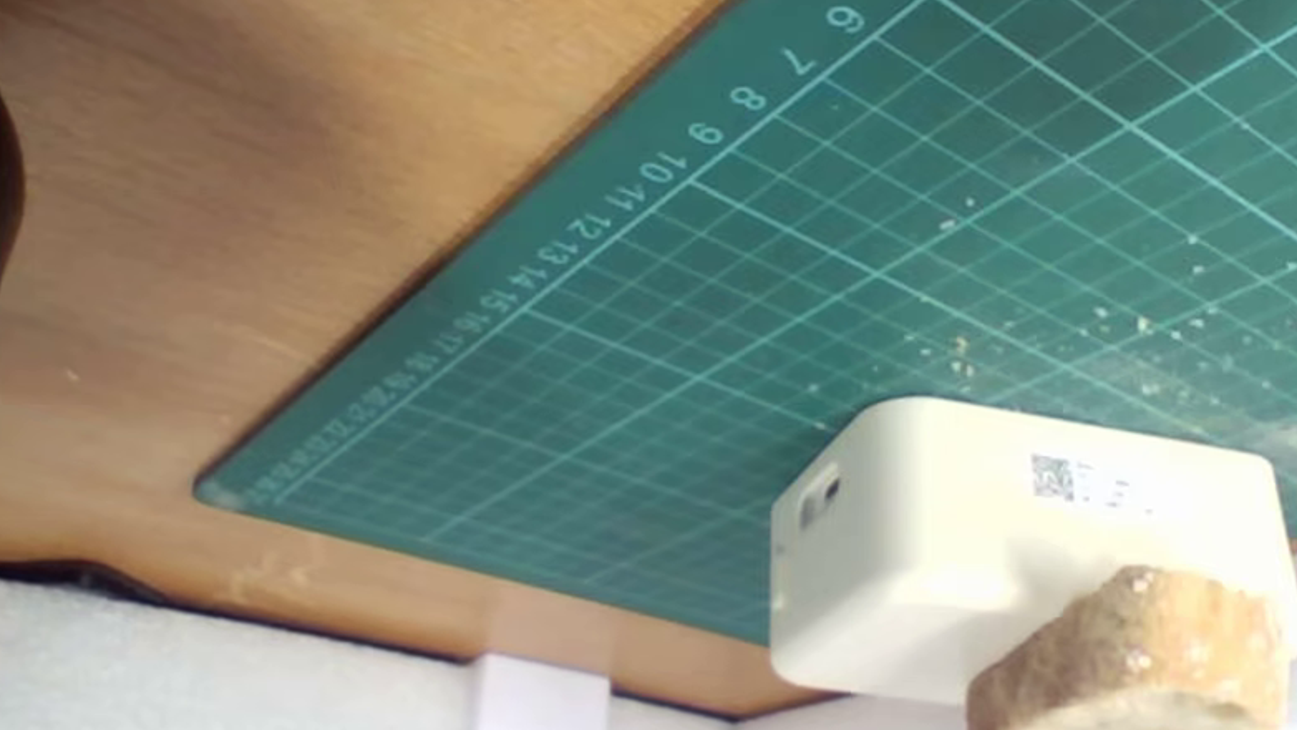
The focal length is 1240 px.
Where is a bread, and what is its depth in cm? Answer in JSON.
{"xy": [1135, 687], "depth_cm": 30.6}
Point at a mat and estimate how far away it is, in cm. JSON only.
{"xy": [845, 184], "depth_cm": 26.9}
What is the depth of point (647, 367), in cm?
34.7
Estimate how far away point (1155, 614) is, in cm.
30.3
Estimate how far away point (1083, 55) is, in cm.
23.3
